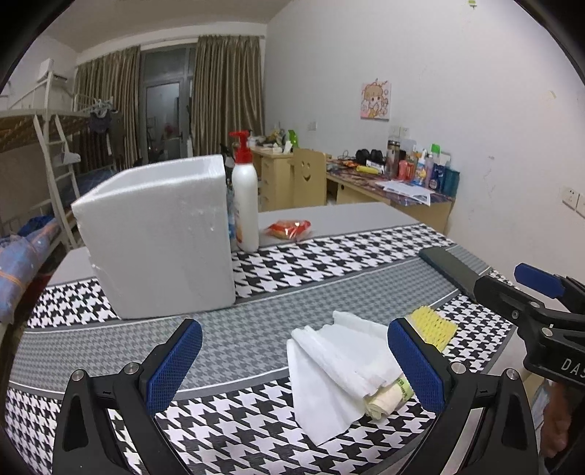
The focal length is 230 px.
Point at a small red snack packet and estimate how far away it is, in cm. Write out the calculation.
Pixel: (287, 230)
Opposite edges: (265, 230), (309, 230)
Size in pixels = 309 - 265 = 44 px
Actual size: about 8.5 cm
Distance from the camera = focal length * actual size / size in pixels = 230 * 8.5 / 44 = 44.4 cm
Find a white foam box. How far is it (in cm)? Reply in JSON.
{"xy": [153, 226], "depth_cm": 18.2}
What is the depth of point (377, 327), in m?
0.22
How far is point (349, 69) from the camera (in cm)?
133.8
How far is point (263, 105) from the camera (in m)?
3.13
